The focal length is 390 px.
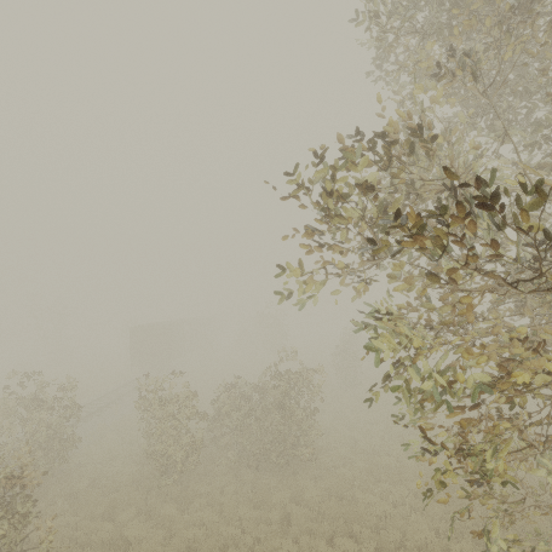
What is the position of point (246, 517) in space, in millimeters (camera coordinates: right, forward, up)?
(-933, 11514, -7307)

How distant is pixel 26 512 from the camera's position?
808cm

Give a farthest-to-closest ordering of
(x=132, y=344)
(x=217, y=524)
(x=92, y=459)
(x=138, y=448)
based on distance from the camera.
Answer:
(x=132, y=344) → (x=138, y=448) → (x=92, y=459) → (x=217, y=524)

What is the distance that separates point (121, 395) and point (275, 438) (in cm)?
1725

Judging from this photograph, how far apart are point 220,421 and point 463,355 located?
1448cm

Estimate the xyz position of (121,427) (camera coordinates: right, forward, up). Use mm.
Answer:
(-8580, 20698, -8433)

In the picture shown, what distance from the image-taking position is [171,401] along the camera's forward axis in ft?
45.5

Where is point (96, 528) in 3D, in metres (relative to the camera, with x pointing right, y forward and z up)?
(-5.30, 10.89, -7.42)

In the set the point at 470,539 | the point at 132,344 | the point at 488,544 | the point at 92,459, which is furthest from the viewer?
the point at 132,344

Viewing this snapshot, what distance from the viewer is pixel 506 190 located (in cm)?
282

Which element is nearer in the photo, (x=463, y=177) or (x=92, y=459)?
(x=463, y=177)

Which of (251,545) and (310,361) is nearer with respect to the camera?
(251,545)

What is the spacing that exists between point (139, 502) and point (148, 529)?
5.30ft

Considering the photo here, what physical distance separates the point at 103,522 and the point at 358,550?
7.36 metres

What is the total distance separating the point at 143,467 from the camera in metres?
16.1

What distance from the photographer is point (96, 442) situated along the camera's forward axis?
18556mm

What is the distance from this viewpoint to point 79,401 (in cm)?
2855

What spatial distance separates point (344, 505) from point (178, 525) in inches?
205

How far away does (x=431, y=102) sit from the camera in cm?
421

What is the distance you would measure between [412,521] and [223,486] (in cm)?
650

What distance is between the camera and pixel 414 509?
1239 centimetres

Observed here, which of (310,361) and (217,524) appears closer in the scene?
(217,524)
